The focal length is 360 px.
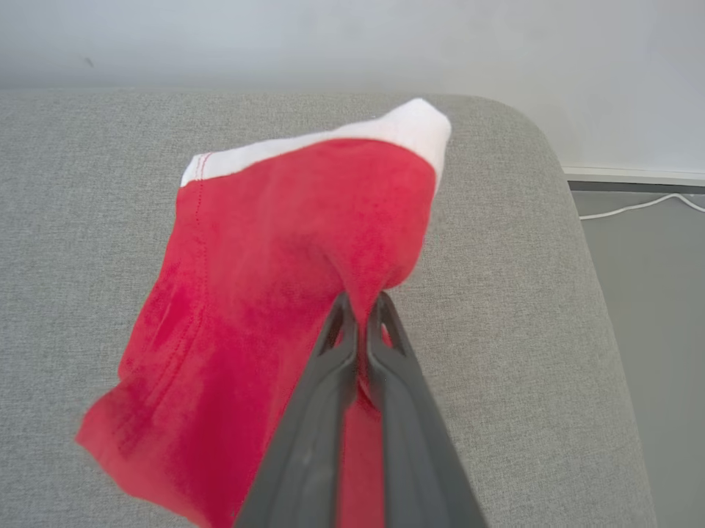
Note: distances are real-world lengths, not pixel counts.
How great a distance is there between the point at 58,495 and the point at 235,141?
227 millimetres

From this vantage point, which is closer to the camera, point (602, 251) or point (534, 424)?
point (534, 424)

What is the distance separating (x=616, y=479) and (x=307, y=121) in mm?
329

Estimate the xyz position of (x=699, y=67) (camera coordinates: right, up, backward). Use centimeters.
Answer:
(40.6, 23.2, -37.8)

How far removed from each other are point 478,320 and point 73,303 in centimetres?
24.3

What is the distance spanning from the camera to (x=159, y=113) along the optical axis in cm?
26.5

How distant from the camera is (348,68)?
388 millimetres

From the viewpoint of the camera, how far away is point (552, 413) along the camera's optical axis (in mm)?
225

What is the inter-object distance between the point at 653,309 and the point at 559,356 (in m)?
0.538

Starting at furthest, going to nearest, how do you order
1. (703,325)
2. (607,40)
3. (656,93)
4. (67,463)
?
(703,325) > (656,93) > (607,40) > (67,463)

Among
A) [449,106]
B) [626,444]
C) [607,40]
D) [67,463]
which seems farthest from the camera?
[607,40]

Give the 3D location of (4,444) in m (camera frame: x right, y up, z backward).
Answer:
(-0.175, -0.091, -0.182)

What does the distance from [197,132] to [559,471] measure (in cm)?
33.1

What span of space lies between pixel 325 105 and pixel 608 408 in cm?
30.5

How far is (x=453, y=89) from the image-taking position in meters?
0.416

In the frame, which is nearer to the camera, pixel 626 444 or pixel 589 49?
pixel 626 444

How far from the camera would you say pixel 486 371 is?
22.6 centimetres

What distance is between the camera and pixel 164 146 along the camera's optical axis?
0.830 feet

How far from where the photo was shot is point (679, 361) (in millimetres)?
561

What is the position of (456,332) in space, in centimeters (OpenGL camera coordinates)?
(6.7, -4.5, -23.1)

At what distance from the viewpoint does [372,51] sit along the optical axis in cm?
36.9

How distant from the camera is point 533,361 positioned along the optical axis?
9.20 inches

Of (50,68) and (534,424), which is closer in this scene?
(534,424)
